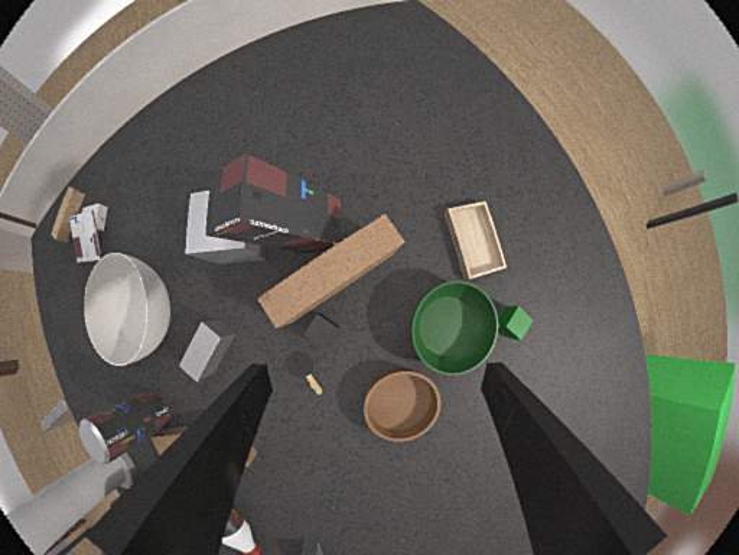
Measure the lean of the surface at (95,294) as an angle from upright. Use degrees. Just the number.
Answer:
5
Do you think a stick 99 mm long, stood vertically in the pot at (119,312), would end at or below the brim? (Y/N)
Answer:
N
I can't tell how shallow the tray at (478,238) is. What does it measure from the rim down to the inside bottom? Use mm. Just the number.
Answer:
12
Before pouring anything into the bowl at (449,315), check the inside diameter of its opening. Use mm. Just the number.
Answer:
94
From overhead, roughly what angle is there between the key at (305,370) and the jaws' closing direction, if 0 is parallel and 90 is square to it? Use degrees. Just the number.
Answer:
48
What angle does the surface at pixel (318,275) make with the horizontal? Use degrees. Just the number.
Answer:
0
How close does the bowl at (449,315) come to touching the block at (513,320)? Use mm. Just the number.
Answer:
17
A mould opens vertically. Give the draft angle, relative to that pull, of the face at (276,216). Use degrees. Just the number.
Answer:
32
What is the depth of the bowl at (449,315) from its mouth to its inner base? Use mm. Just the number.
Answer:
31
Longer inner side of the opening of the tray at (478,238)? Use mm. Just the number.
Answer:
79
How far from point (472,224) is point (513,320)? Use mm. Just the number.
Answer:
126
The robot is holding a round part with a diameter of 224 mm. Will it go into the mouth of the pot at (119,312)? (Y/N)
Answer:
N
